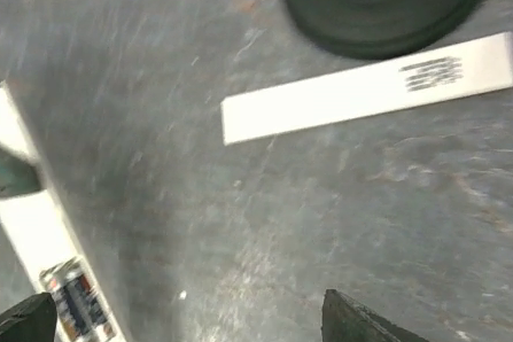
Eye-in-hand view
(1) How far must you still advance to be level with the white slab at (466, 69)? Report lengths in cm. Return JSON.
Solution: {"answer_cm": 14.4}
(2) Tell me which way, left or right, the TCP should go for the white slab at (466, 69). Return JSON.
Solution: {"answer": "right"}
